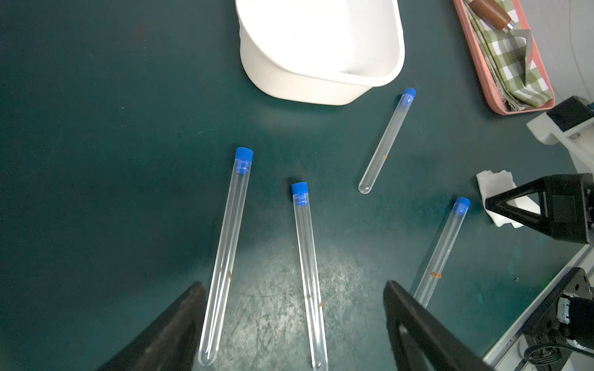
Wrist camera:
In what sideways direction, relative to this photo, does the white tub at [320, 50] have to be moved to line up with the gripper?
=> Left
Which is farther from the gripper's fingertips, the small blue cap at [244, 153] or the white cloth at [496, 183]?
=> The white cloth
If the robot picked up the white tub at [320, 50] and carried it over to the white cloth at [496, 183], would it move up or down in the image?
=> Down
